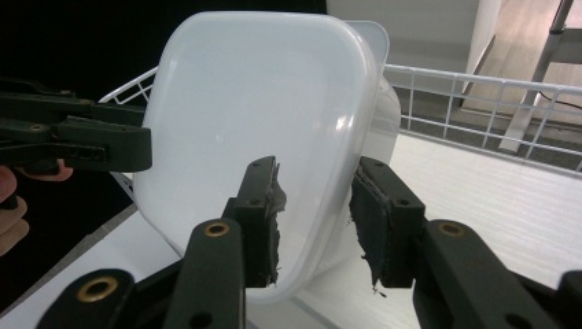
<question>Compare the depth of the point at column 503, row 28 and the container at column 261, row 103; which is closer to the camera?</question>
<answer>container at column 261, row 103</answer>
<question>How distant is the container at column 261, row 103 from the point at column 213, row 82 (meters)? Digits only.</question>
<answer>0.036</answer>
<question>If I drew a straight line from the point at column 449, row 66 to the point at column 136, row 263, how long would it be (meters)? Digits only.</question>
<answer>1.597</answer>
